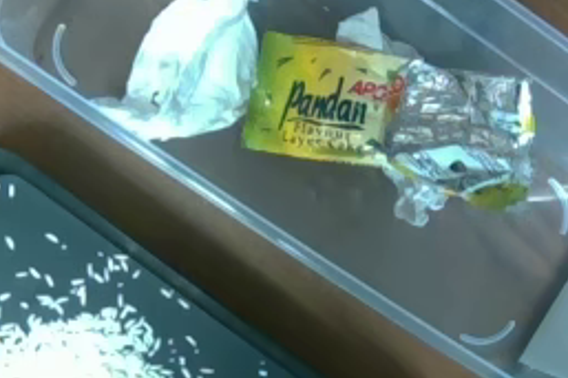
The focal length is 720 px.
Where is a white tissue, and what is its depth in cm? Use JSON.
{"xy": [193, 67], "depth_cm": 32.6}
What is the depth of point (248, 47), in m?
0.337
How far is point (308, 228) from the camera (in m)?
0.368
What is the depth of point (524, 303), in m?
0.384
